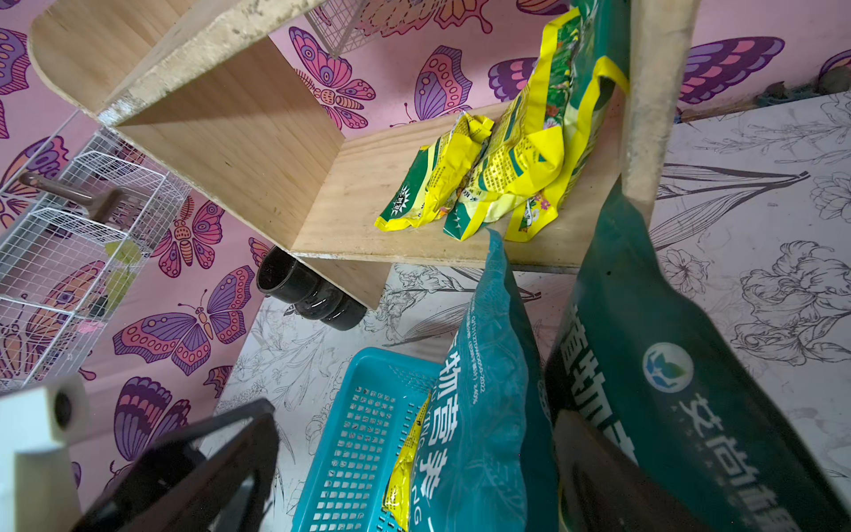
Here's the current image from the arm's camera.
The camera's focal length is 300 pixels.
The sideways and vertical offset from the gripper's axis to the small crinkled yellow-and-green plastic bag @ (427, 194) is 1 centimetre right and 2 centimetres up.
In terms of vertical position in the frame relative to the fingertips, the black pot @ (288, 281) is further up.
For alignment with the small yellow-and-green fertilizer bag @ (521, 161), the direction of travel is right.
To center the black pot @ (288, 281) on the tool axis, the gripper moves 20 centimetres left and 14 centimetres down.
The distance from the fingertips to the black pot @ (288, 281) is 40 centimetres.
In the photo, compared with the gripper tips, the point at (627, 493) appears lower.
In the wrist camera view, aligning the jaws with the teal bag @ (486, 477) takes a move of 3 centimetres right and 6 centimetres down.
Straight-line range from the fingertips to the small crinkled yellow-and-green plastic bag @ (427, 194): 19 centimetres.
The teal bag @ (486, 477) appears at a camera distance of 14 centimetres.
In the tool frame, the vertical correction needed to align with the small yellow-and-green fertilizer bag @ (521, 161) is 6 centimetres up.
